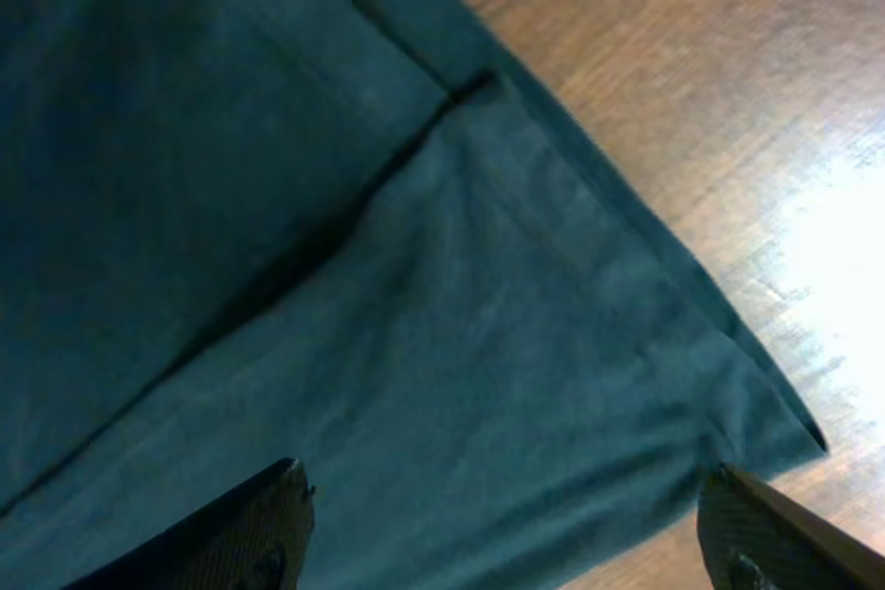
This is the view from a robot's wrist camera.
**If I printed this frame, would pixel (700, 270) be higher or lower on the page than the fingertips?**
Higher.

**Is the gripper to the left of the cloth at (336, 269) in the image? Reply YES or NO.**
NO.

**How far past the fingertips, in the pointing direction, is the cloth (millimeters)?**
About 106 millimetres.

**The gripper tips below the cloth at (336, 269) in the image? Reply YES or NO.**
YES.

